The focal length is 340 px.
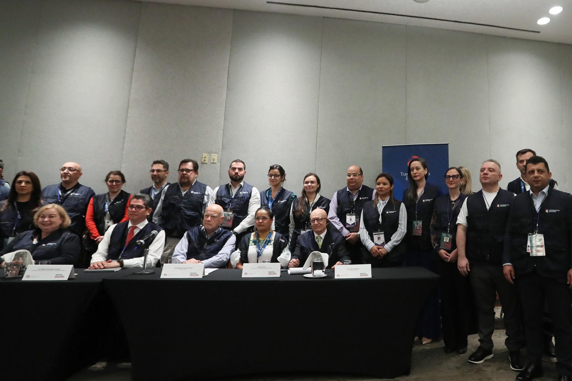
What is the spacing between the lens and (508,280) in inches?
93.0

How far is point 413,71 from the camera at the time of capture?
4816 millimetres

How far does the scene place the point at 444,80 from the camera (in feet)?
15.9

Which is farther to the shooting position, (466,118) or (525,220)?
(466,118)

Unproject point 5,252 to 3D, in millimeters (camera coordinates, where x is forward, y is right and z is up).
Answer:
(2586, -2161, -477)

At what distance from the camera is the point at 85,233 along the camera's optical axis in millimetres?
3521

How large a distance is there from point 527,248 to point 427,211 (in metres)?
0.93

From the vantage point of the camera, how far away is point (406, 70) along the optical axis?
4.81m

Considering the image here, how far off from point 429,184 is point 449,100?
2.27 meters

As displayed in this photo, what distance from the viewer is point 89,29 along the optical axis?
14.8 ft

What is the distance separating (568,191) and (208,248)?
5226 mm

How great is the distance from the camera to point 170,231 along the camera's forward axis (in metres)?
3.59

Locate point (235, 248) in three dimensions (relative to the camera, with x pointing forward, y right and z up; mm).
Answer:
(3092, -468, -537)

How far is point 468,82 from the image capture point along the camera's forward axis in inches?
192

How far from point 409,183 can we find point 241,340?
2215 mm

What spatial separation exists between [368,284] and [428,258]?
1.27 m

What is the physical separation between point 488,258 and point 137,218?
2.75 m

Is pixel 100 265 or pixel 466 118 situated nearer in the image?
pixel 100 265

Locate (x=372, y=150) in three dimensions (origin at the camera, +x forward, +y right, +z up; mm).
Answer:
(4621, 1186, 546)

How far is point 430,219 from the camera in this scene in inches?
121
